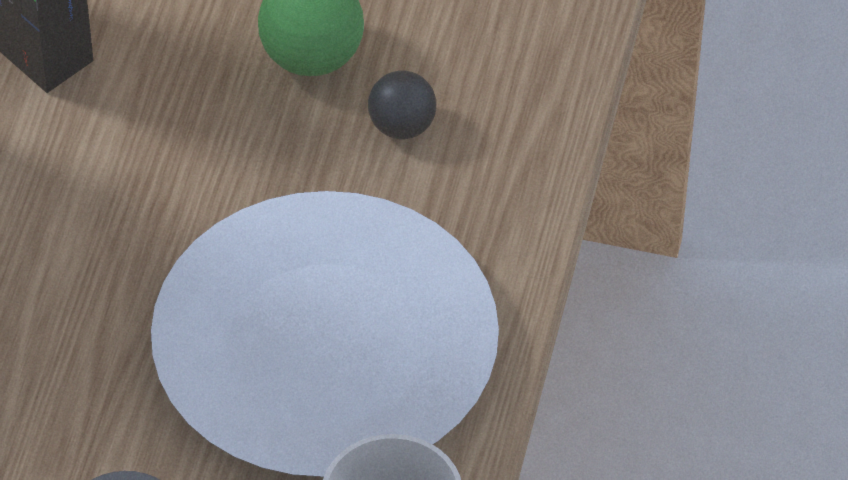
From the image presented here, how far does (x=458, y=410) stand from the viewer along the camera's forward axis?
224.6cm

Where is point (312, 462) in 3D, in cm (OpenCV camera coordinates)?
(-6.5, 12.9, 222.6)

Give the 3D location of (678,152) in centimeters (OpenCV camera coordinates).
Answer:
(19.8, -6.8, 297.9)

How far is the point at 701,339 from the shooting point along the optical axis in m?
3.042

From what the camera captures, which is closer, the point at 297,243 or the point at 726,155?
the point at 297,243

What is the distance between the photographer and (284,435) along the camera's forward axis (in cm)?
224.5

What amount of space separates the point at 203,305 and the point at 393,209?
132 mm

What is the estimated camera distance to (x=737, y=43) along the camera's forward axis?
3.222 meters

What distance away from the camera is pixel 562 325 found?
10.005ft

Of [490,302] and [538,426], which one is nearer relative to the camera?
[490,302]

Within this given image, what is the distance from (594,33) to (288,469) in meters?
0.391

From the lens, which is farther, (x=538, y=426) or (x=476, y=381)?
(x=538, y=426)

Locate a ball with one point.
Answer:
[402,104]

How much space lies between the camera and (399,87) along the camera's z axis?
2357 millimetres

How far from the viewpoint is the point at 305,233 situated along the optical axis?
2.330 m

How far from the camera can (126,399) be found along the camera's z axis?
227.1 cm

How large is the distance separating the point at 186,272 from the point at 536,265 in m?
0.213

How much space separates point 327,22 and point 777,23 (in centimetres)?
94.0
